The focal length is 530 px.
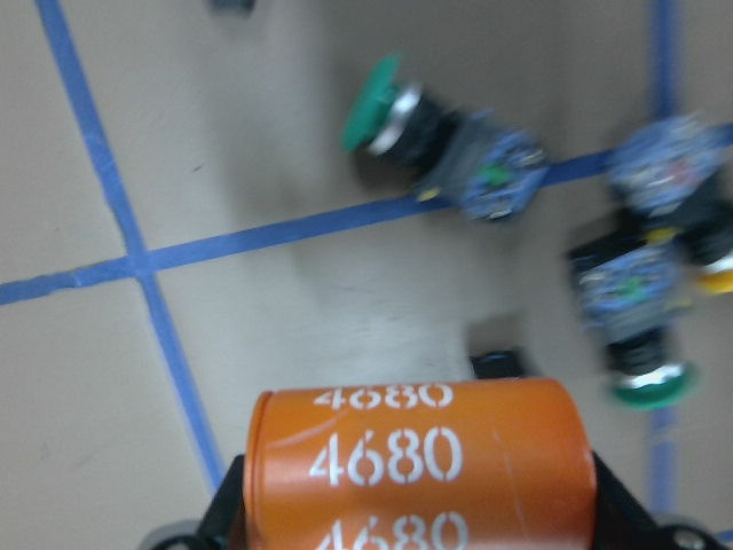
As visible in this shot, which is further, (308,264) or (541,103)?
(308,264)

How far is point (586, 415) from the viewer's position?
326 mm

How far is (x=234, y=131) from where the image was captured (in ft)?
0.906

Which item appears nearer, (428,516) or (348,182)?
(428,516)

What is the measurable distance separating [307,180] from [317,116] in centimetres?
3.3

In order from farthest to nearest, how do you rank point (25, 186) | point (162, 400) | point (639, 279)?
point (162, 400), point (25, 186), point (639, 279)

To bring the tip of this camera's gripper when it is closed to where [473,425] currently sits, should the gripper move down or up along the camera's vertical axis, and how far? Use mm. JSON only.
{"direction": "up", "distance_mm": 25}

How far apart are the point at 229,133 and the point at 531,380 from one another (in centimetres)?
20.9

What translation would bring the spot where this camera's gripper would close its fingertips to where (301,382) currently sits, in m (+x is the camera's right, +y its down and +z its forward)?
(-0.053, 0.006, 0.162)

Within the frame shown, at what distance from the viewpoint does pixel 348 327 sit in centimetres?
30.9

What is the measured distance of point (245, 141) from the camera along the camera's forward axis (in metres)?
0.278

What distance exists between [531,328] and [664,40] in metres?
0.164

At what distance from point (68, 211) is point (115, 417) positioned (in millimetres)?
128

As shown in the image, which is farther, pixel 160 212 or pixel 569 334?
pixel 569 334

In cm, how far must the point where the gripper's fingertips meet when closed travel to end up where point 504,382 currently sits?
4.8

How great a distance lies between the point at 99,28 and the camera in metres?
0.258

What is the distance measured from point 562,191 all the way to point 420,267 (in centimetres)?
8.6

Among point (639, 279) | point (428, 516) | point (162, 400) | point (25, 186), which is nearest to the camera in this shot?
point (428, 516)

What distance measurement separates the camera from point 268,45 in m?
0.264

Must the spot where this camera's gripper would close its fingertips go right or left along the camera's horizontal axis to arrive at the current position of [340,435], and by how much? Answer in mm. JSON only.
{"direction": "left", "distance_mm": 19}

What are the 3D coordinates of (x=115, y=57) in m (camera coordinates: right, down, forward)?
(-0.126, -0.109, 0.263)

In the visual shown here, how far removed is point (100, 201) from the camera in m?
0.285

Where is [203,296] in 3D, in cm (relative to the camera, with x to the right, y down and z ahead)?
(-9.5, 1.1, 30.3)

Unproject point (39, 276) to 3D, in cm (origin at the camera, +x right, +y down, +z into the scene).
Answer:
(-18.4, 0.0, 29.6)

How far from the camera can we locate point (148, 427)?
32.9cm

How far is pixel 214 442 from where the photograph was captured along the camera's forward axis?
0.334 metres

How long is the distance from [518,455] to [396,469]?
0.086 feet
